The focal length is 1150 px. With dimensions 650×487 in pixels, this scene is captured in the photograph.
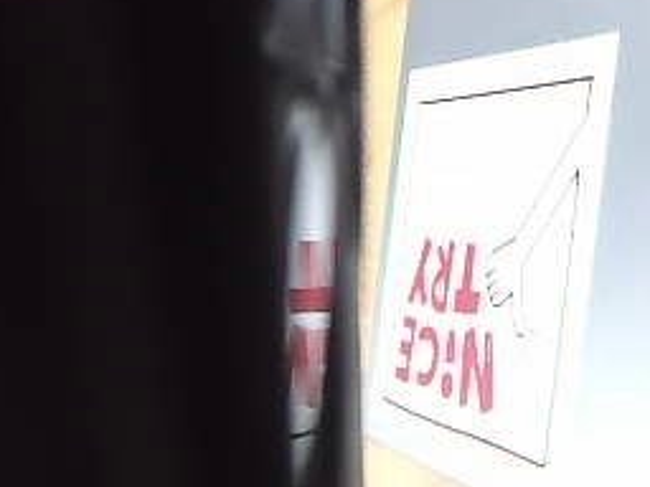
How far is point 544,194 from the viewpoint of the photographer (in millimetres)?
232

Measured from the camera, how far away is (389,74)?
0.361 m

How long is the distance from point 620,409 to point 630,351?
0.035ft

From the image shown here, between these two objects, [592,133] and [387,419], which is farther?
[387,419]

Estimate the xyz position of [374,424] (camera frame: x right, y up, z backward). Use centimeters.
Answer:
(1.3, -4.6, -29.3)

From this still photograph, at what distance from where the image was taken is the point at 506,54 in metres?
0.252

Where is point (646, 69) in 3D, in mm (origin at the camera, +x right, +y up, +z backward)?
(58, 31, -205)

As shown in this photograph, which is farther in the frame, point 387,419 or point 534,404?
point 387,419

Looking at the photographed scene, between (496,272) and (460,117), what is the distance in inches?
1.68

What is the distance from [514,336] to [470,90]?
6.2 cm

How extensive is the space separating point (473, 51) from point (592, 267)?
7.3 centimetres

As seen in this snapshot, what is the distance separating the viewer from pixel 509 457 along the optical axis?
9.18 inches

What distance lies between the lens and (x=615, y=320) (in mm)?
206

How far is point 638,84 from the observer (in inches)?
8.12

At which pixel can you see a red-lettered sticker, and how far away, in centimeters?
(493, 247), 24.8 centimeters

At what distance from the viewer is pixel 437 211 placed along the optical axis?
0.897 ft

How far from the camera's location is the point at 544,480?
0.221 metres
